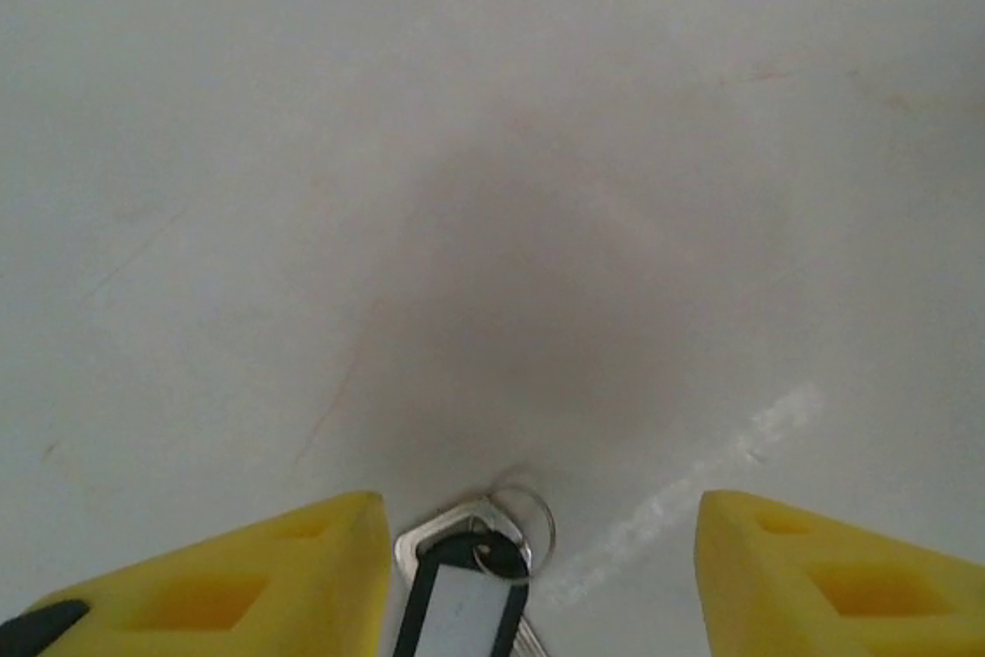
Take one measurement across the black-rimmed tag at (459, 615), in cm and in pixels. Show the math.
True span ≈ 2.2 cm
Endpoints: (407, 601), (515, 630)
Span in pixels = sqrt((515 - 407)^2 + (630 - 601)^2) = 112 px
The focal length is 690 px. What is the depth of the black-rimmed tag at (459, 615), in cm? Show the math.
Distance = focal length * true span / span in pixels = 690 * 2.2 / 112 = 13.6 cm
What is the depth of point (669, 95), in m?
0.126
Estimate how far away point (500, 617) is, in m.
0.135
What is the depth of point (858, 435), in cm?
13.5
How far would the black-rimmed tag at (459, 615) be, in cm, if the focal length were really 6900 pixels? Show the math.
Distance = focal length * true span / span in pixels = 6900 * 2.2 / 112 = 135.5 cm
